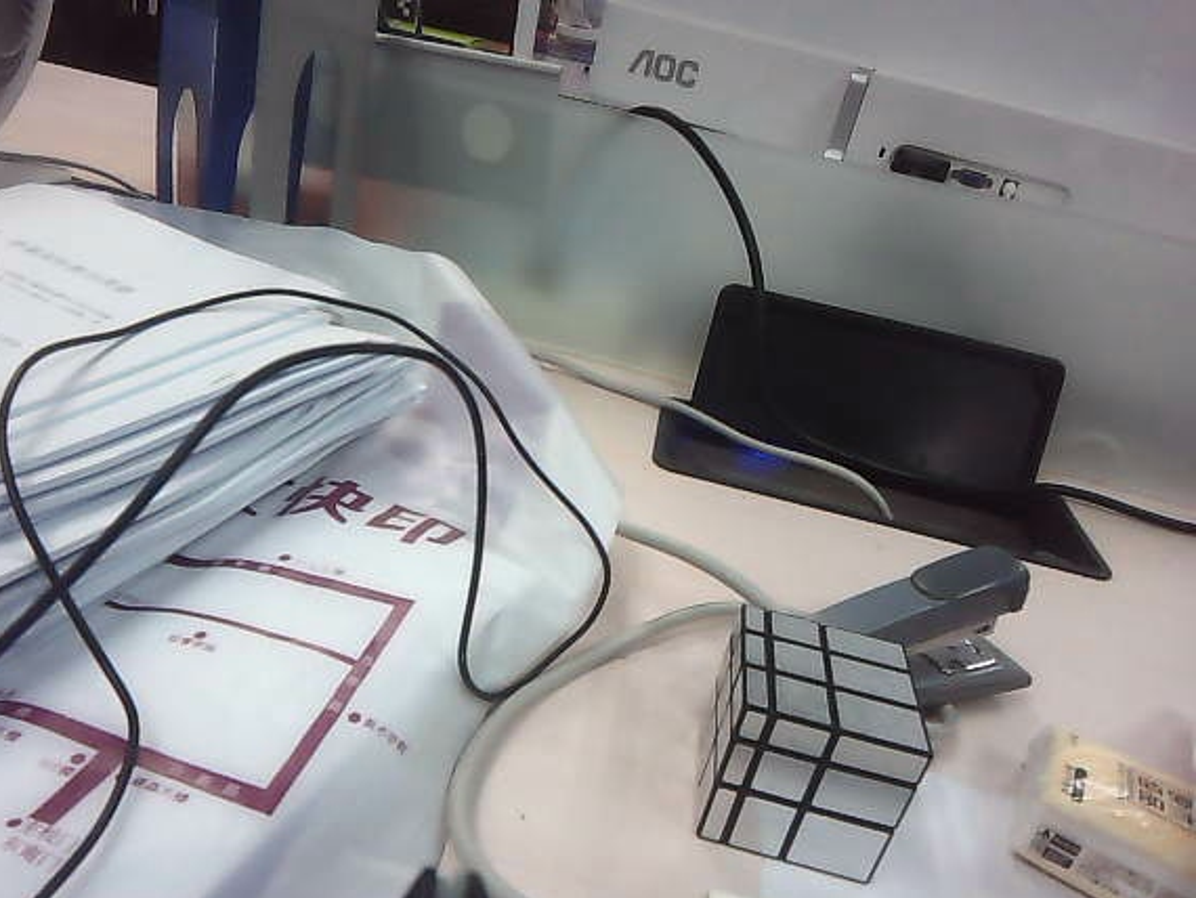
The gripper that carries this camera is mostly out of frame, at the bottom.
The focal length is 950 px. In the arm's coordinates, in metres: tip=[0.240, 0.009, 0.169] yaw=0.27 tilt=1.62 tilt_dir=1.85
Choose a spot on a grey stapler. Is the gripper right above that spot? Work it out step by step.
Grey stapler: pixel (938, 613)
Where the gripper would land: below the image
Error right in the image ≈ 0.180 m
Error up in the image ≈ 0.249 m
Image right, in the arm's axes = (cos(yaw), sin(yaw)) = (cos(0.27), sin(0.27)) = (0.964, 0.267)
Image up, in the arm's axes = (-sin(yaw), cos(yaw)) = (-0.267, 0.964)
Move = error right · image right + error up · image up = 0.180 · (0.964, 0.267) + 0.249 · (-0.267, 0.964) = (0.107, 0.288) m
Goal = tip + move = (0.240, 0.009) + (0.107, 0.288) = (0.347, 0.297) m
Length of the move = √(0.107² + 0.288²) = 0.307 m
Lined up (within 0.02 m)? 0.307 ≥ 0.02, so no
